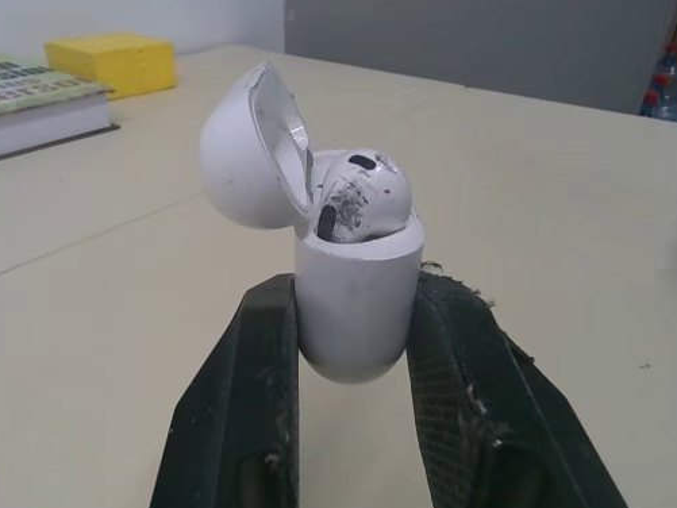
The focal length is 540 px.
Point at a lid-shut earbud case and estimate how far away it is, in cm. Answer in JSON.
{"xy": [261, 173], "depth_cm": 7.0}
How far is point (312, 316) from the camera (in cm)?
8.2
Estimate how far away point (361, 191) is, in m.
0.076
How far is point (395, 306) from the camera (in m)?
0.079
